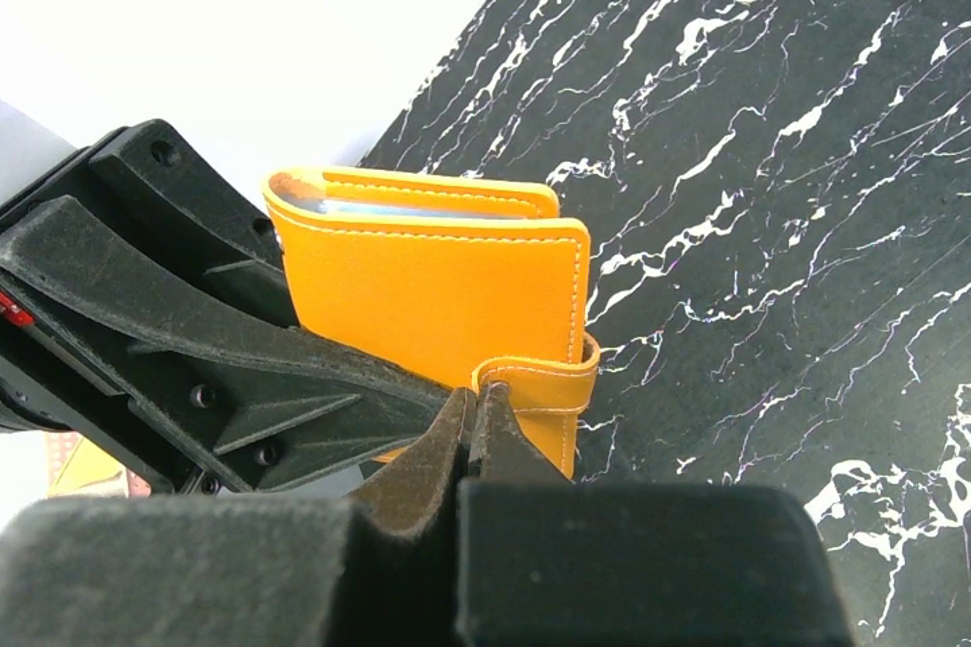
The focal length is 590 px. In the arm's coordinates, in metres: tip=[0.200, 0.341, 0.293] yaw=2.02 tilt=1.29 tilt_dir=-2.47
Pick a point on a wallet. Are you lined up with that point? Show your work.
Wallet: at (437, 263)
Where the gripper would land, going straight down: (762, 477)
Offset right in the image ≈ 0.008 m (measured parallel to the ground, though from here the point appears left of the landing spot)
Offset up in the image ≈ 0.026 m
Image right, in the arm's axes = (cos(yaw), sin(yaw)) = (cos(2.02), sin(2.02)) = (-0.434, 0.901)
Image up, in the arm's axes = (-sin(yaw), cos(yaw)) = (-0.901, -0.434)
Move = offset right × image right + offset up × image up = 0.008 × (-0.434, 0.901) + 0.026 × (-0.901, -0.434) = (-0.027, -0.004) m
Target = tip + move = (0.200, 0.341) + (-0.027, -0.004) = (0.173, 0.337) m
Distance to move = √((-0.027)² + (-0.004)²) = 0.027 m
Lined up (within 0.02 m)? 0.027 ≥ 0.02, so no
